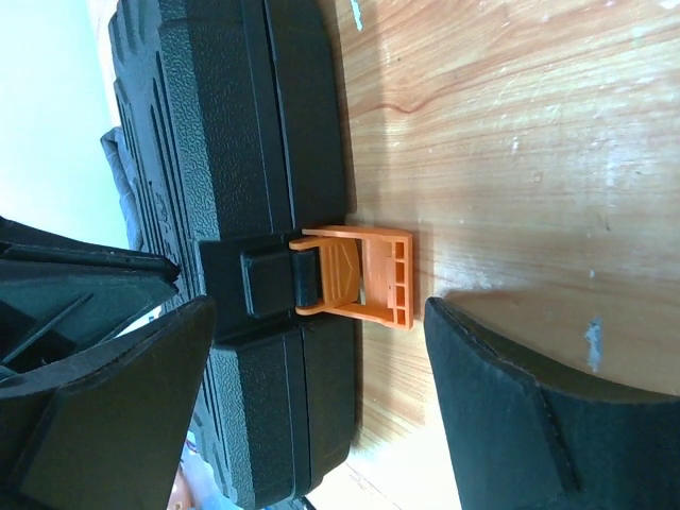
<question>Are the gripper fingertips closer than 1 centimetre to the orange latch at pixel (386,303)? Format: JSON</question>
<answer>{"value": false}</answer>
